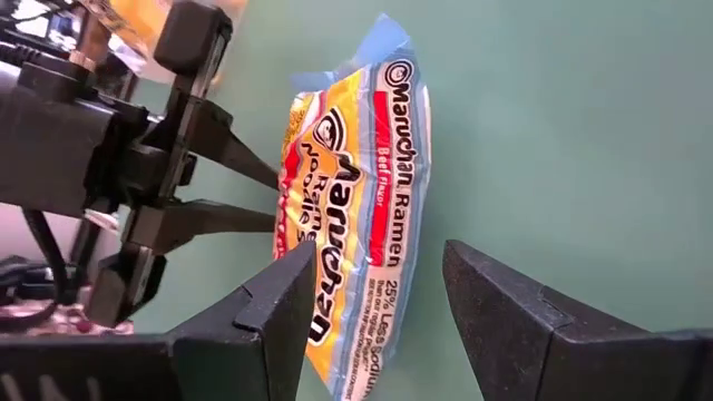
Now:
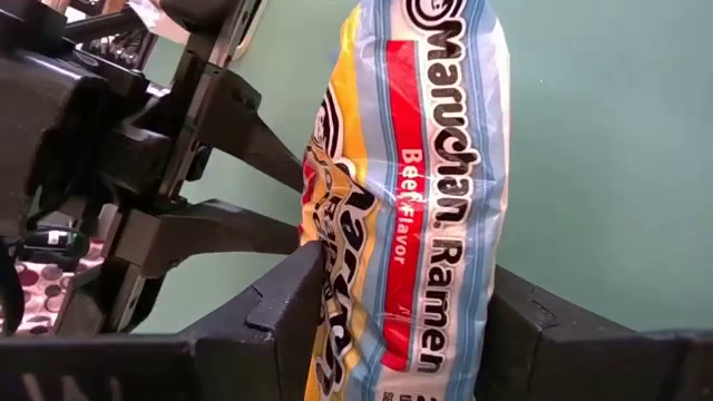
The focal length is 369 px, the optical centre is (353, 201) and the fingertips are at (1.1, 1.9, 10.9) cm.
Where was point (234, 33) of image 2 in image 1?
[208, 73]
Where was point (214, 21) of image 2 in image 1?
[193, 64]
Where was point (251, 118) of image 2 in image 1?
[225, 133]
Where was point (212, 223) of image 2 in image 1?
[203, 212]
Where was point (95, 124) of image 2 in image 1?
[114, 143]
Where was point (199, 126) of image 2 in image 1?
[188, 142]
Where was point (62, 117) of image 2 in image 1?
[104, 138]
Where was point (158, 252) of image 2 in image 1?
[164, 235]
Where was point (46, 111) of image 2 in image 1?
[94, 135]
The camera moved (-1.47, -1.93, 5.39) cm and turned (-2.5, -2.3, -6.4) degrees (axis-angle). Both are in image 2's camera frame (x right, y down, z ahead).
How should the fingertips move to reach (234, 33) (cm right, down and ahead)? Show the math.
Same point in image 1: (208, 73)
Lens distortion: small
Without the rotation = (208, 73) rotated by (2.5, 2.3, 6.4) degrees = (239, 42)
Disparity in y = 42 − 33 = 9 px, too small to triangulate
Estimated depth ≈ 14.3 cm
Right of the camera = (x − centre x) × depth / focal length = (234 − 353) × 14.3 / 369 = -4.6 cm
Down from the camera = (y − centre y) × depth / focal length = (33 − 201) × 14.3 / 369 = -6.5 cm
From the fingertips = (right, down, depth) − fingertips = (-4.6, -6.5, 14.3) − (1.1, 1.9, 10.9) = (-5.7, -8.4, 3.4) cm
Between the fingers? no
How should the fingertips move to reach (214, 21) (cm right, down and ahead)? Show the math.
Same point in image 1: (193, 64)
Lens distortion: small
Without the rotation = (193, 64) rotated by (2.5, 2.3, 6.4) degrees = (225, 31)
Disparity in x = 225 − 214 = 11 px
Pixels from centre = 225 − 353 = -128 px
Depth = (focal length × move right − pixels from centre × move ahead) / disparity = (369 × (-1.47) − (-128) × 5.39) / 11 = (-542.43 − (-689.92)) / 11 = 147.49 / 11 = 13.4 cm
Right of the camera = (x − centre x) × depth / focal length = (214 − 353) × 13.4 / 369 = -5.0 cm
Down from the camera = (y − centre y) × depth / focal length = (21 − 201) × 13.4 / 369 = -6.5 cm
From the fingertips = (right, down, depth) − fingertips = (-5.0, -6.5, 13.4) − (1.1, 1.9, 10.9) = (-6.1, -8.4, 2.5) cm
Between the fingers? no
